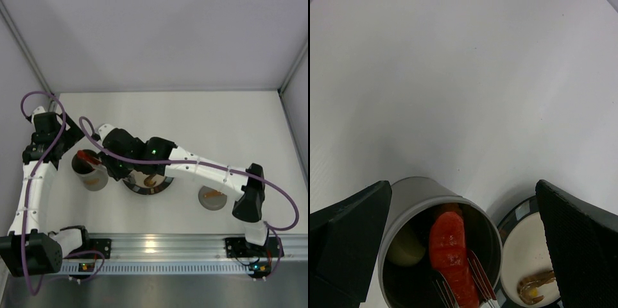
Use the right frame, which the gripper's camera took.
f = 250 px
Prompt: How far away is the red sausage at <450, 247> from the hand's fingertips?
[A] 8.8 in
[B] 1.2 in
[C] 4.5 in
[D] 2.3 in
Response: [D]

